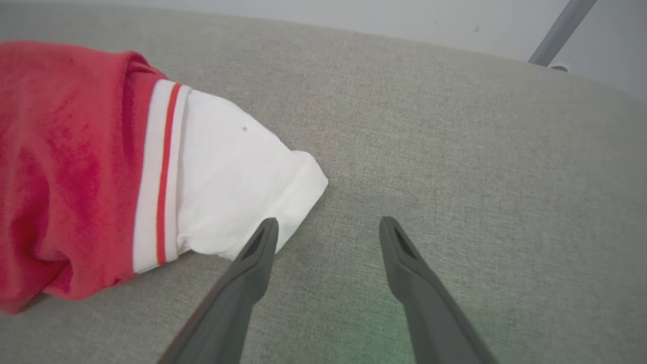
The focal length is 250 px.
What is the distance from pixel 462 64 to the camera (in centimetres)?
24.3

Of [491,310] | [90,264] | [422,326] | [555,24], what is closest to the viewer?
[422,326]

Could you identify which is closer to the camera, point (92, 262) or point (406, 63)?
point (92, 262)

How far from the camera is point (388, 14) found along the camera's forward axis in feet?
1.25

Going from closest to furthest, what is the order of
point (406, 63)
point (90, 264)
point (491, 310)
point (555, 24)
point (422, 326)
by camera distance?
point (422, 326), point (90, 264), point (491, 310), point (406, 63), point (555, 24)

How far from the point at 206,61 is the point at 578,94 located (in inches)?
14.24

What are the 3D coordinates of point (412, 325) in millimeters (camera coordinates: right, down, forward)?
(26, 42, 72)

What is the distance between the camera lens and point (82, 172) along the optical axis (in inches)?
4.56

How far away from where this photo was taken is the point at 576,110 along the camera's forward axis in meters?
0.22

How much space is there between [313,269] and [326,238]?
0.77 inches

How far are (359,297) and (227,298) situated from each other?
0.302 feet

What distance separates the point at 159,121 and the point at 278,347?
0.451 ft

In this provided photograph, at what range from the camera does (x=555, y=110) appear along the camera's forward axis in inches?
8.56

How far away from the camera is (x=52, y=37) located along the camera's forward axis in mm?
273

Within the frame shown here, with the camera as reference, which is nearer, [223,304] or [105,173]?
[223,304]

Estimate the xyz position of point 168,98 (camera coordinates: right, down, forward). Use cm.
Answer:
(-8.6, -4.6, 13.8)

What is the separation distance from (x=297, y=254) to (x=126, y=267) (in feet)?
0.28

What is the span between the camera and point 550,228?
0.16m

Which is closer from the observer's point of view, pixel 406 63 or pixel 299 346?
pixel 299 346

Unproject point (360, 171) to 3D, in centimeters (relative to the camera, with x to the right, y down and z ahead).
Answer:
(2.7, -0.7, 17.5)

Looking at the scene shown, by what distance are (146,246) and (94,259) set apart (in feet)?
0.07

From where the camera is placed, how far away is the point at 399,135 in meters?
0.19

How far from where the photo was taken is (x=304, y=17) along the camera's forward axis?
407mm
